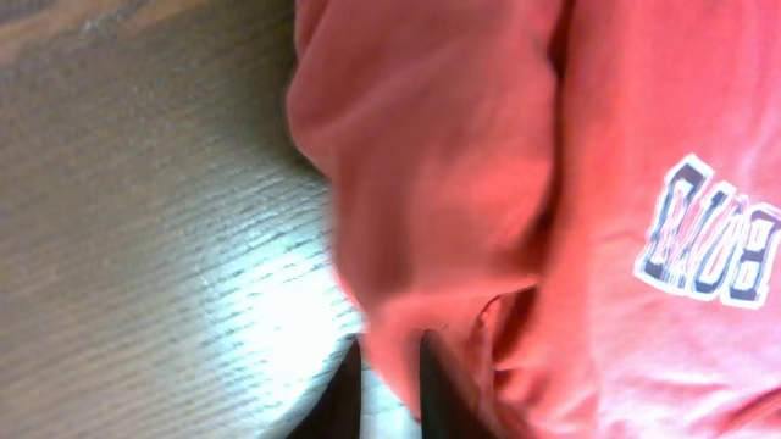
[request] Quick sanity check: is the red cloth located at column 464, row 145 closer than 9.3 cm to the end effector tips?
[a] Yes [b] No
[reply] [a] Yes
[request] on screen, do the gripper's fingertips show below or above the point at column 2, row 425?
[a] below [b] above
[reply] [b] above
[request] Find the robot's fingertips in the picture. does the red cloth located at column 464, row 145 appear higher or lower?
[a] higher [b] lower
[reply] [a] higher
